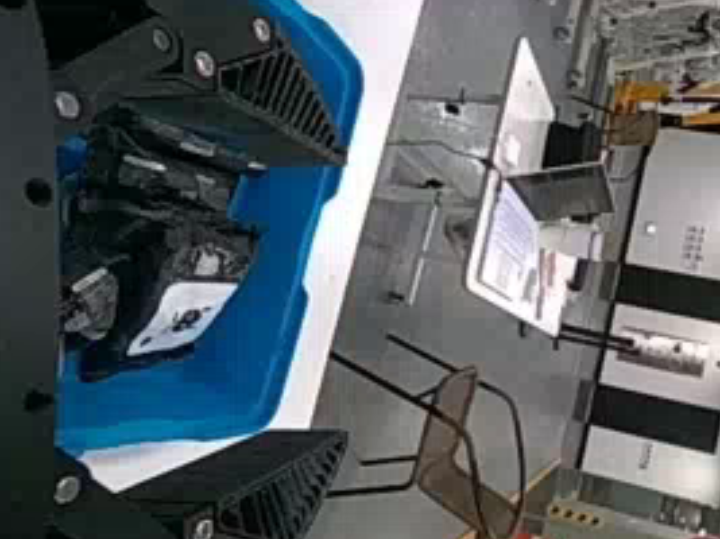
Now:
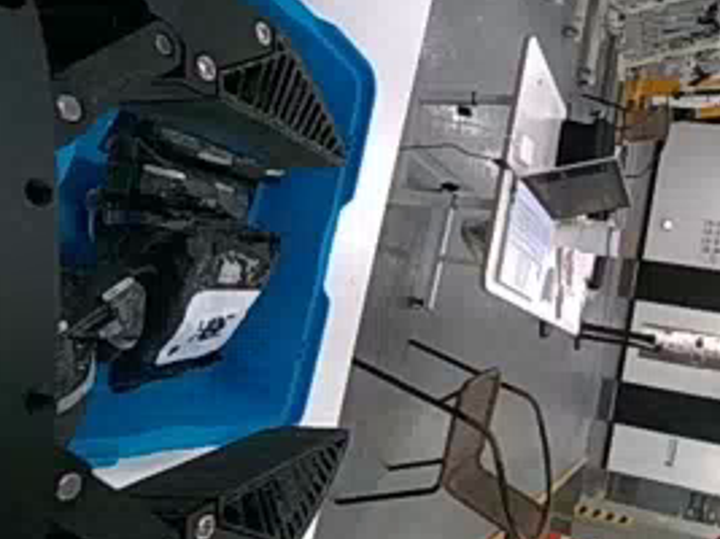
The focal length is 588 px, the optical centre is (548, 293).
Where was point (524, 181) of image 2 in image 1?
[509, 182]
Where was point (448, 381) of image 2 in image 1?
[426, 377]
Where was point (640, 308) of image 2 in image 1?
[620, 311]
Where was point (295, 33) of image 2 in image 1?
[291, 30]
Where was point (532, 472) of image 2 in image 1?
[506, 472]
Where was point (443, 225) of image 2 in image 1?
[426, 221]
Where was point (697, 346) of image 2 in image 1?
[675, 351]
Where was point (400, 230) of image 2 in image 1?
[382, 225]
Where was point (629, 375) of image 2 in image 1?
[607, 378]
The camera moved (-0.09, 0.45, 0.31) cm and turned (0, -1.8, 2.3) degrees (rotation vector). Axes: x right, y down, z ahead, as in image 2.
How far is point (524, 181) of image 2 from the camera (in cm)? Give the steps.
In image 1: (509, 182)
Lens distortion: small
Without the rotation = (509, 182) rotated by (0, 1.8, -2.3) degrees = (523, 183)
Disparity in y = 183 - 181 = 2 px, too small to triangulate
Estimated depth ≈ 135.9 cm
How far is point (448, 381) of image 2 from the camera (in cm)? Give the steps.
In image 1: (426, 377)
Lens distortion: small
Without the rotation = (426, 377) rotated by (0, 1.8, -2.3) degrees = (449, 381)
Disparity in x = 449 - 448 = 1 px, too small to triangulate
Estimated depth ≈ 304.0 cm
